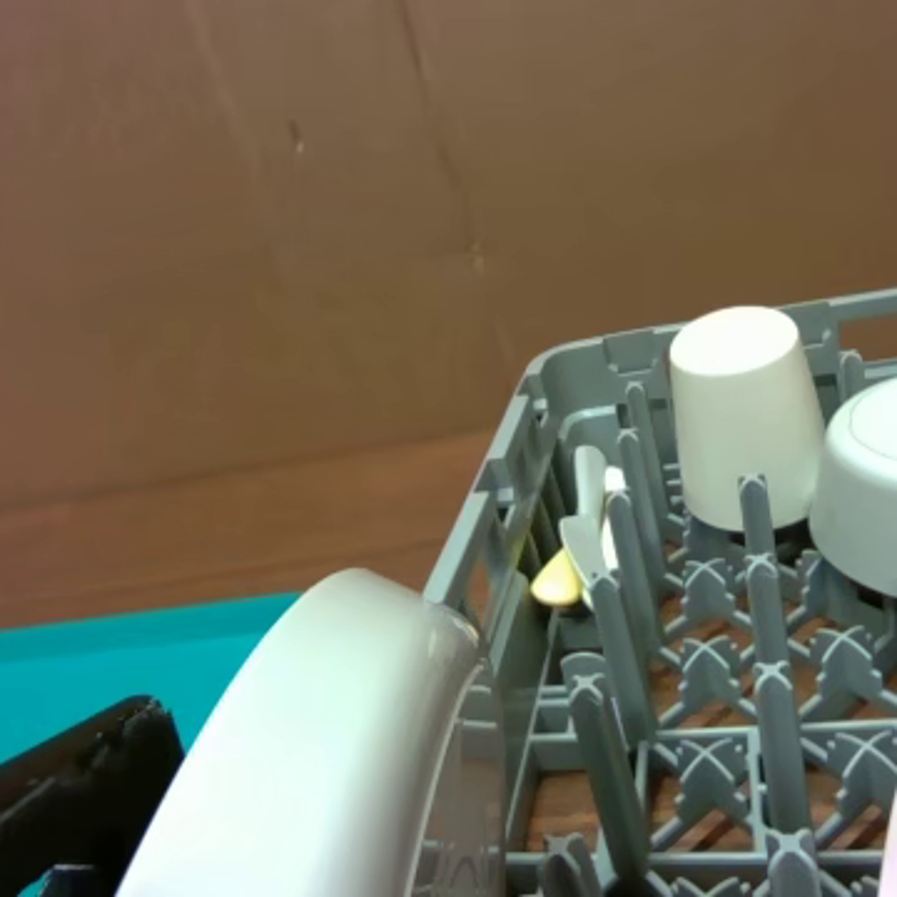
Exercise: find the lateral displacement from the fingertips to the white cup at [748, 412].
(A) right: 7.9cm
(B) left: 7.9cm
A
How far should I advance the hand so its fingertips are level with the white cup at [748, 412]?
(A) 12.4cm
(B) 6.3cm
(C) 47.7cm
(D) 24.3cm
D
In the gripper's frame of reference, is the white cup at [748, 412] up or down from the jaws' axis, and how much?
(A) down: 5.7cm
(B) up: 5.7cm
A
